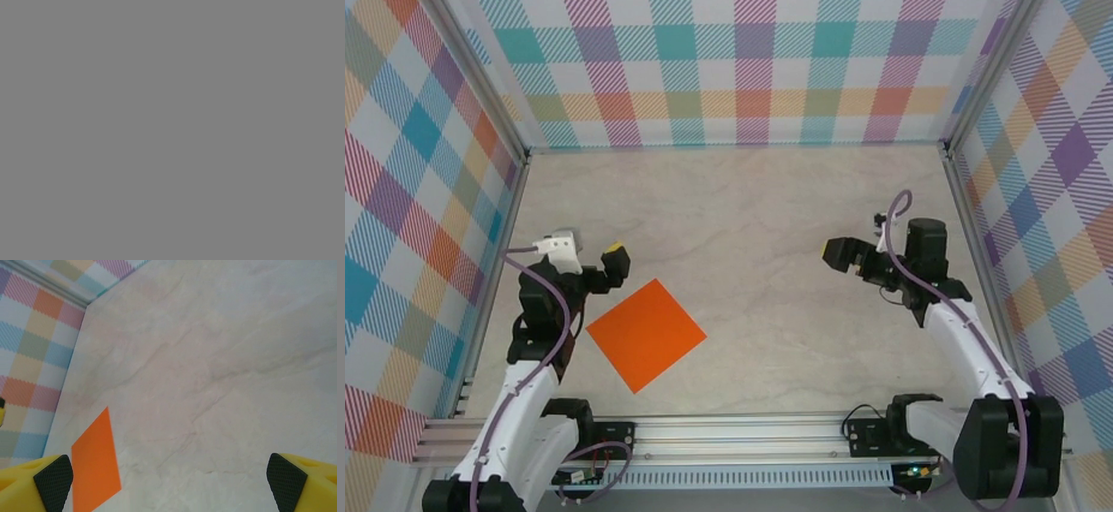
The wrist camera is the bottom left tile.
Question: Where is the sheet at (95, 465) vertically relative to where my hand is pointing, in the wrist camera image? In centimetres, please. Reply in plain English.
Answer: Moving 28.2 cm down aligns it.

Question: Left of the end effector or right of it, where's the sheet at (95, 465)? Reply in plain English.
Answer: The answer is left.

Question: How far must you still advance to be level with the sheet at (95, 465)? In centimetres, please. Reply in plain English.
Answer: Around 25.9 cm forward.

